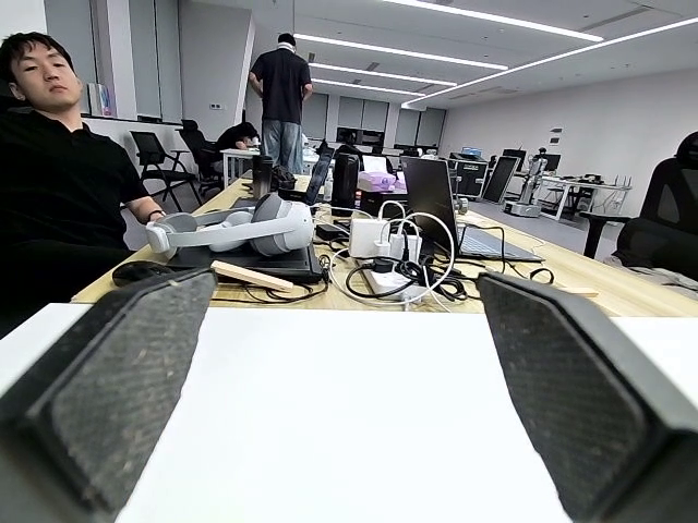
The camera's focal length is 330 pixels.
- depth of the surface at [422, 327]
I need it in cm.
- 48.4 cm
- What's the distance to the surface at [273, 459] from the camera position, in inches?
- 10.4 in
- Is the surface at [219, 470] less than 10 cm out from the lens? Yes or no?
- no
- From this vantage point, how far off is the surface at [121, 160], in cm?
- 111.6 cm
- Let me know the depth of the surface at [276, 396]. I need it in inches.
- 12.9 in
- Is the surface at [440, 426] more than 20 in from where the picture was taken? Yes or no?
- no
